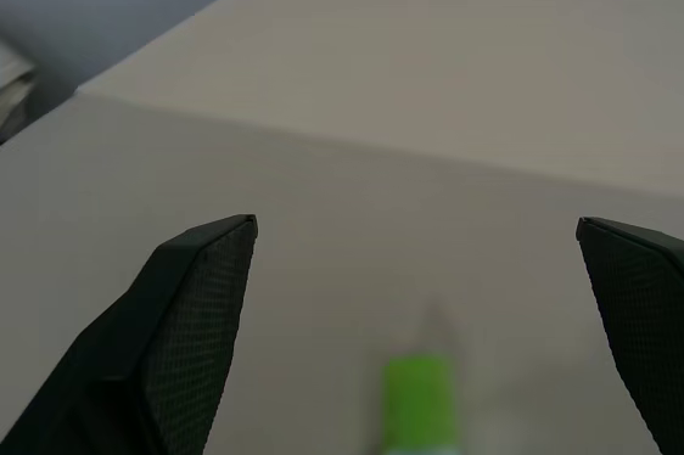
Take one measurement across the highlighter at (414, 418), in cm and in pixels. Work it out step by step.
Physical size ≈ 2.5 cm
Edges: (382, 418), (455, 418)
Apparent size = 455 - 382 = 73 px
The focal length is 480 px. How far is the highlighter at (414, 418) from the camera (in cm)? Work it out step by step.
Depth = focal length · physical size / apparent size = 480 · 2.5 / 73 = 16.4 cm
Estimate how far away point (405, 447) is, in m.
0.158
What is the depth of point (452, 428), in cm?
16.3
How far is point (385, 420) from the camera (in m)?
0.167
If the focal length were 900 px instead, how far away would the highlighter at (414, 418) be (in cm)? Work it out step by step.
Depth = focal length · physical size / apparent size = 900 · 2.5 / 73 = 30.8 cm
